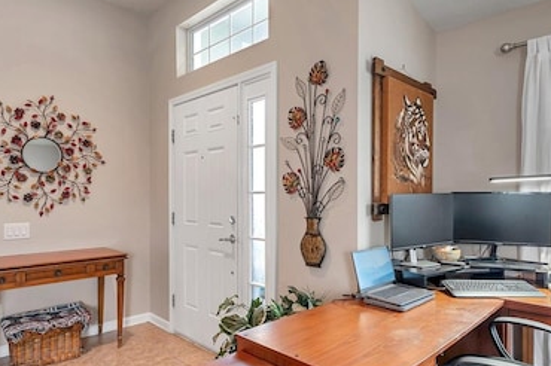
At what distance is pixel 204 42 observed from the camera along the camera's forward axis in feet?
11.2

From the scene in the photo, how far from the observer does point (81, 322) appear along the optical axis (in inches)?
117

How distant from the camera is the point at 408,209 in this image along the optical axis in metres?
2.12

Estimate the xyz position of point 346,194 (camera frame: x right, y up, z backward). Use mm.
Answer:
(396, -67, -2122)

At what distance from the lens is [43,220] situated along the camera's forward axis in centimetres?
319

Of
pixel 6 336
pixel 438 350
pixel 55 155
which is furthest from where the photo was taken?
pixel 55 155

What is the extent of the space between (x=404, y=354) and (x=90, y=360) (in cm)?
262

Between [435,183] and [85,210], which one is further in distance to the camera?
[85,210]

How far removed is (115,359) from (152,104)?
7.69ft

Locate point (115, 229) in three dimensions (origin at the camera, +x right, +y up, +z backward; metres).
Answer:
(-1.52, -0.45, -3.60)

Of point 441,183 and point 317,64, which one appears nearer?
point 317,64

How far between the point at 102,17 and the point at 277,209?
258 cm

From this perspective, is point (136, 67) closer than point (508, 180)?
No

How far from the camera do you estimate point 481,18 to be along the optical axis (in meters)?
2.65

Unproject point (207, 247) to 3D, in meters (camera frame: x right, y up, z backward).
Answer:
(-0.56, -0.54, -3.12)

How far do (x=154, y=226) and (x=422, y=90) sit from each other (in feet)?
8.92

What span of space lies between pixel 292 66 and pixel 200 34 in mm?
1387

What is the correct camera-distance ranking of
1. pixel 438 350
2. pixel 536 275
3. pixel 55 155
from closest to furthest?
pixel 438 350
pixel 536 275
pixel 55 155

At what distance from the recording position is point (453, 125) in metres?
2.76

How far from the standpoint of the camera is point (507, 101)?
2.53 metres

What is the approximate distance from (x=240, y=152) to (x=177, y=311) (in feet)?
5.34

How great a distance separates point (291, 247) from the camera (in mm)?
2441

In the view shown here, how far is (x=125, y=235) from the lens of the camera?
3.66 m
